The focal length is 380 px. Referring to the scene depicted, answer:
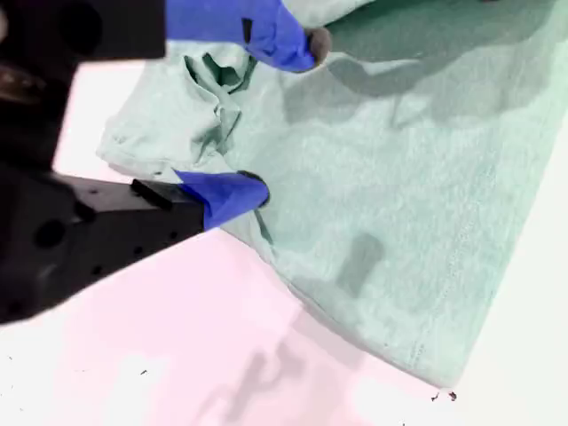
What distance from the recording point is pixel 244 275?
21.2cm

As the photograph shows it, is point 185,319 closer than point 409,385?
No

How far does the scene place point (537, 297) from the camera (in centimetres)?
13.6

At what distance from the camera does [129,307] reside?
256 millimetres

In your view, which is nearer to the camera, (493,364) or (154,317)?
(493,364)

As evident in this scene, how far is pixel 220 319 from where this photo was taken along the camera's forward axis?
21.5cm

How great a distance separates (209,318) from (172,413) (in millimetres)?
59

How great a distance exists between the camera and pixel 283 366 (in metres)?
0.187

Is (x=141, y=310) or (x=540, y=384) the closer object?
(x=540, y=384)

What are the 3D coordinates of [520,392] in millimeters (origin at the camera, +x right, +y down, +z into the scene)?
(74, 70, 133)

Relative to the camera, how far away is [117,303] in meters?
0.262

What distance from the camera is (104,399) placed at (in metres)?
0.247

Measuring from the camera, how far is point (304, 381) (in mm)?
179

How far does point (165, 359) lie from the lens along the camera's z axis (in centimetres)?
22.9

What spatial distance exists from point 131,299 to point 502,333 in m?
0.219

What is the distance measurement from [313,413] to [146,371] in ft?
0.382

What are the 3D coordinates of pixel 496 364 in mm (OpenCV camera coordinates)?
(68, 62, 138)

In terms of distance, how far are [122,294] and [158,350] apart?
0.053 metres

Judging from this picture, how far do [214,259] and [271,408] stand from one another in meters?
0.090

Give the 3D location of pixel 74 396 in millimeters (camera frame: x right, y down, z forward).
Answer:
(-153, 140, 262)

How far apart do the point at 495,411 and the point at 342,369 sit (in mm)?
61
